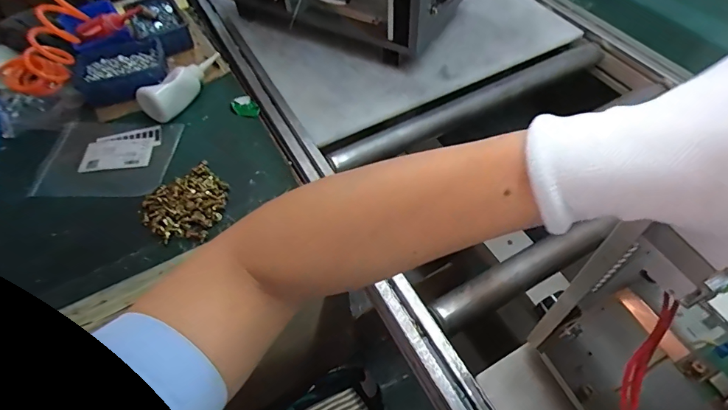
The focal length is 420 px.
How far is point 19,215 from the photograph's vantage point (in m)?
0.61

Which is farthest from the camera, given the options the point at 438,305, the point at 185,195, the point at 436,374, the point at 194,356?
the point at 185,195

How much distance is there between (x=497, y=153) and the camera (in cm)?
19.1

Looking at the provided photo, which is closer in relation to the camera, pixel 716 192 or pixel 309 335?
pixel 716 192

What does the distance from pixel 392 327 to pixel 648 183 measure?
411 mm

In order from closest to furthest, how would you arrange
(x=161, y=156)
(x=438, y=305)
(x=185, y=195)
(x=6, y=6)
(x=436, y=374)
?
(x=436, y=374), (x=438, y=305), (x=185, y=195), (x=161, y=156), (x=6, y=6)

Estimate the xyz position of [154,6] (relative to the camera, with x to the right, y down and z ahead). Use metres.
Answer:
(-0.424, -0.402, 0.844)

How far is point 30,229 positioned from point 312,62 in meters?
0.54

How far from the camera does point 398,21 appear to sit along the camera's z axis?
72.3 centimetres

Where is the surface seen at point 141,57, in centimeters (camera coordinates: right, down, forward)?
(-40.8, -27.1, 76.4)

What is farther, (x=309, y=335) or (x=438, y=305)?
(x=309, y=335)

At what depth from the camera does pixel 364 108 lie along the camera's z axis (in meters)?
0.74

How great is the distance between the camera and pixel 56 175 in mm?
665

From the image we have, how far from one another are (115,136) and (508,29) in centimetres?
77.3

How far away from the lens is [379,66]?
2.566 feet

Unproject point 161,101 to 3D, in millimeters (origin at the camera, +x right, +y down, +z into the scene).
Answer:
(-343, -175, 707)

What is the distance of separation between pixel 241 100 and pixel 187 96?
0.10m

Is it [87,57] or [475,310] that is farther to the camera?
[87,57]

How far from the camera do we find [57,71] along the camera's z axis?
0.71m

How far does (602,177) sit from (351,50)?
28.43 inches

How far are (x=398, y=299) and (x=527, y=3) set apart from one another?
750 mm

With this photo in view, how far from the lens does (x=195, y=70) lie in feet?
2.46

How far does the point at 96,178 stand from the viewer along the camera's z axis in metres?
0.66
